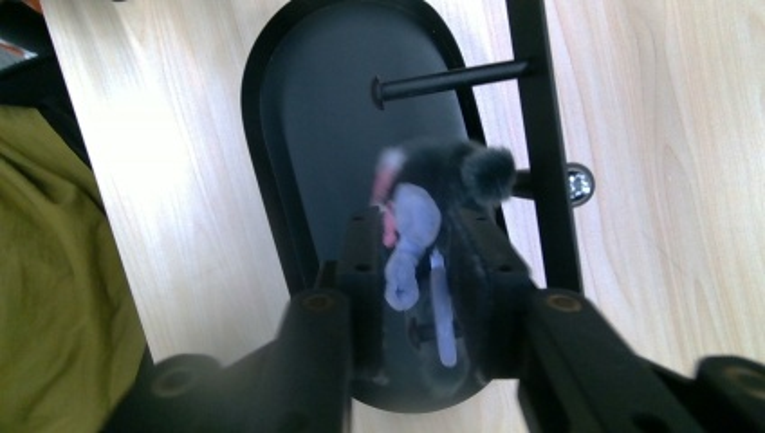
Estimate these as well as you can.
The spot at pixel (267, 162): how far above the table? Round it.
0 centimetres

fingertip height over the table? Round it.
18 centimetres

